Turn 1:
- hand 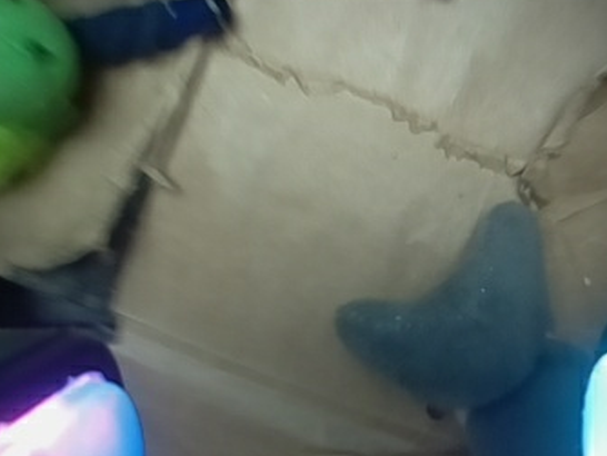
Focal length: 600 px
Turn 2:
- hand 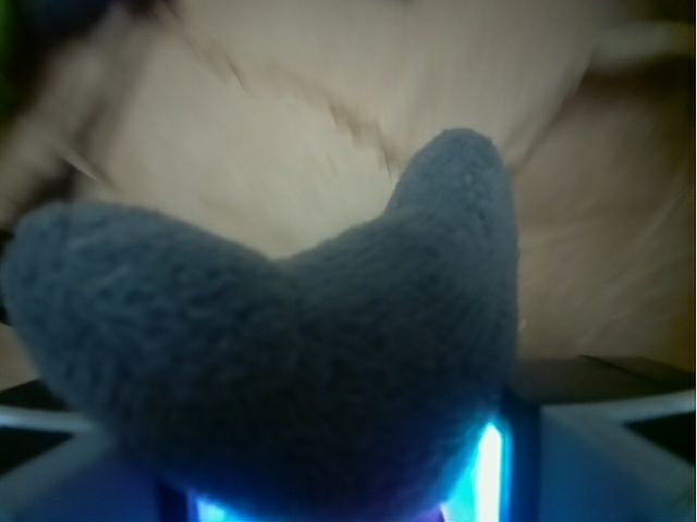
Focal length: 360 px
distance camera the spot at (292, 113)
9.8 centimeters
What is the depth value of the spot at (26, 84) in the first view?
14.7 centimeters
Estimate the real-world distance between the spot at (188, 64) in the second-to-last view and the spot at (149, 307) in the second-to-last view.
7.6 centimeters
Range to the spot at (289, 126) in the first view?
18.0 centimeters
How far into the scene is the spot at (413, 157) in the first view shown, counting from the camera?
17.8 centimeters
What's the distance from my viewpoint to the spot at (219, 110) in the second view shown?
9.7 centimeters
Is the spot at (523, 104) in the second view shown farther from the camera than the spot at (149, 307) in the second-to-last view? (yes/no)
no
